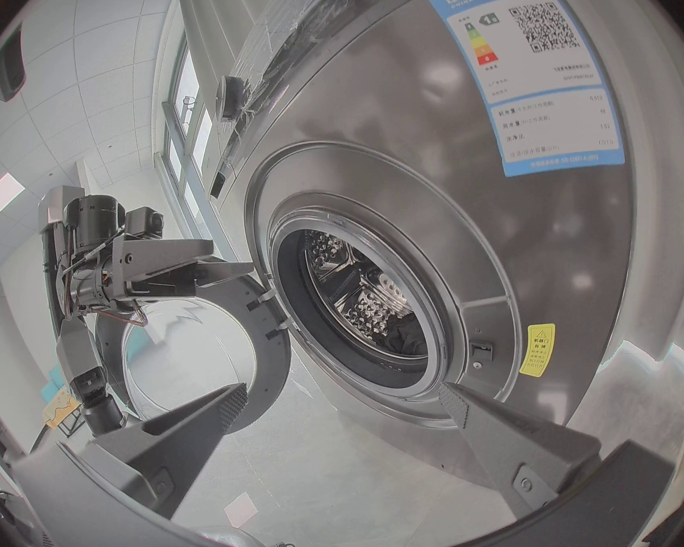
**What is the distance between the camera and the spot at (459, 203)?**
0.111 meters

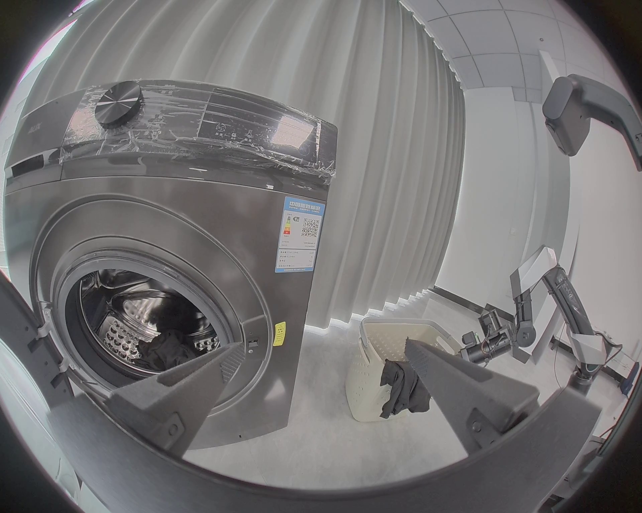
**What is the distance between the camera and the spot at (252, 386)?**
0.298 meters

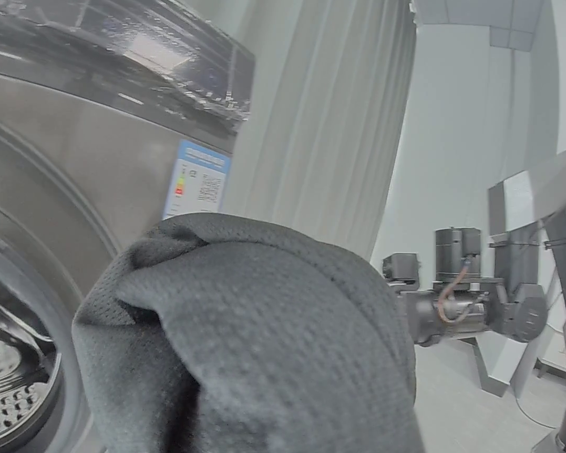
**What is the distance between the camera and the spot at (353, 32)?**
1.245 meters

